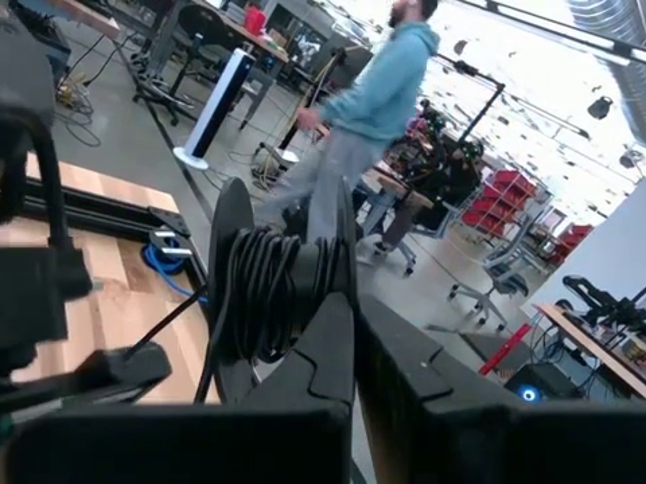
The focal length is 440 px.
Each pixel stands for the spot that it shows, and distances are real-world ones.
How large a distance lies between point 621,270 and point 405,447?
5.180 metres

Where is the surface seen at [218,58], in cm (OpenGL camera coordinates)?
(-97.2, 170.7, -396.0)

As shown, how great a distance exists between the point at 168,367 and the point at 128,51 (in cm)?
477.4

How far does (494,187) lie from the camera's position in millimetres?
5224

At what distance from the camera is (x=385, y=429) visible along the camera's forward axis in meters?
0.073

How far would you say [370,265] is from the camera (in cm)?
379.5

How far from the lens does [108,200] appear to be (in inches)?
25.22

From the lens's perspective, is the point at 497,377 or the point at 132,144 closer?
the point at 132,144

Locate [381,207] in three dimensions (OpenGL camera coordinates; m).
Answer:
(0.465, 0.276, -3.494)

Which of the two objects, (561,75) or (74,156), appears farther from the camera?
(561,75)

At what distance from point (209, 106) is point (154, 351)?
345.7cm

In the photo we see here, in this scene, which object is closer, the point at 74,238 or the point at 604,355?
the point at 74,238

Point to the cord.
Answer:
(268, 291)

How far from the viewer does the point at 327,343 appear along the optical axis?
2.91 inches

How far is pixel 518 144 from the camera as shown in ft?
16.735

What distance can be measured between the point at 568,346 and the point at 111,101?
390.2 cm

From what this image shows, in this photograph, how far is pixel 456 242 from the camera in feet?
18.047

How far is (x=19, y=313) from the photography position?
132 millimetres
